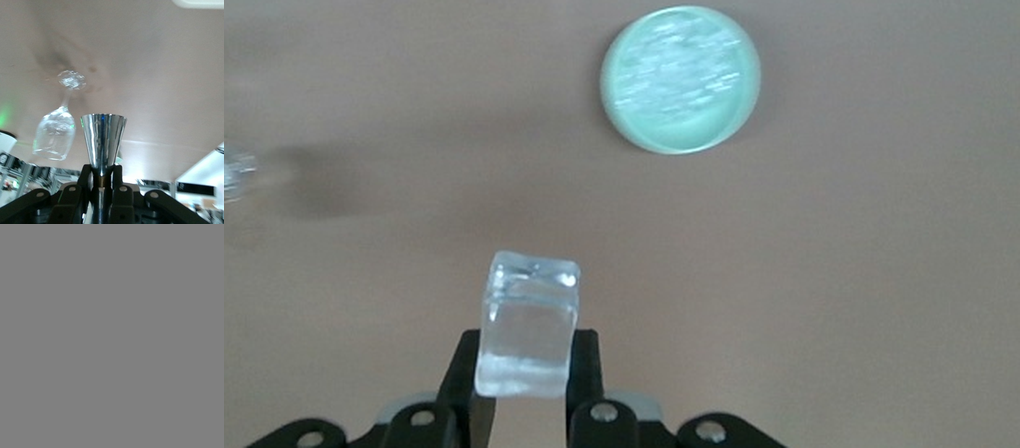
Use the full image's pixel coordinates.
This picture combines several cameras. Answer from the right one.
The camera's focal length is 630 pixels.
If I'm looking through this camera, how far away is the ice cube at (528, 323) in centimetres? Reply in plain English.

Close to 14cm.

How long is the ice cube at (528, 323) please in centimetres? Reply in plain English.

Maybe 3cm.

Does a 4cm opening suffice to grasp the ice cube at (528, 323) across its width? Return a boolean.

true

